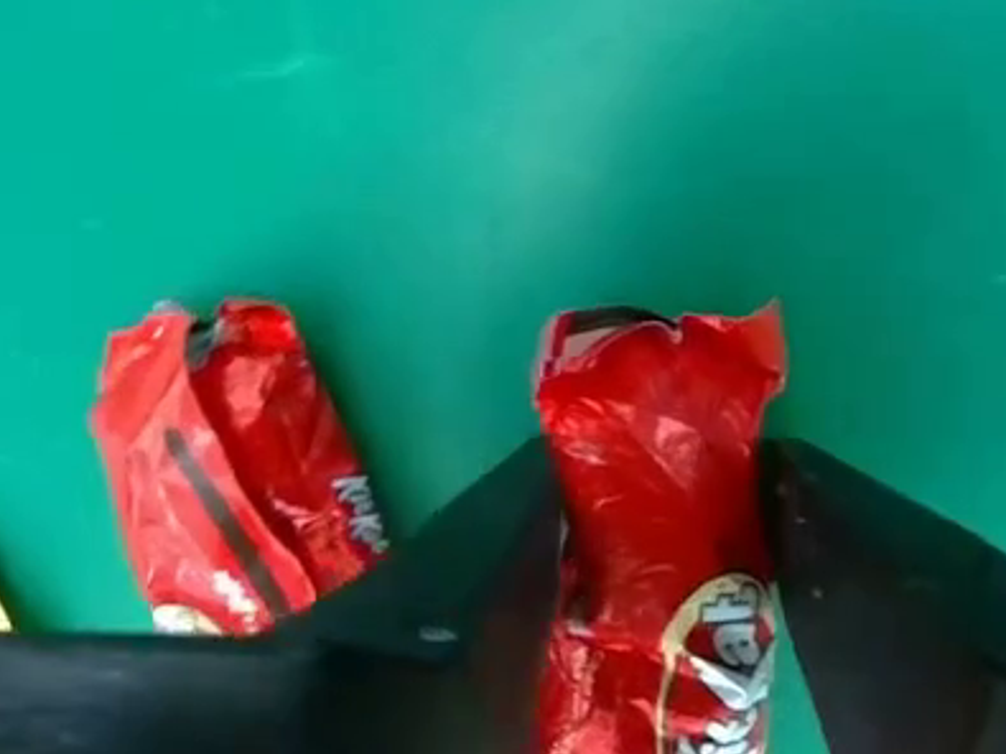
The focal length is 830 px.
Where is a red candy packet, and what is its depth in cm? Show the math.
Pixel: (250, 526)
Edges: (118, 512), (334, 414)
Apparent size = √((334 − 118)² + (512 − 414)²) = 237 px
Actual size ≈ 2.8 cm
Distance from the camera = focal length × actual size ÷ apparent size = 830 × 2.8 ÷ 237 = 9.8 cm
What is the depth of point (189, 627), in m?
0.100
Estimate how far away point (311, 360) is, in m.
0.110
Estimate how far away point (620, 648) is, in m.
0.089
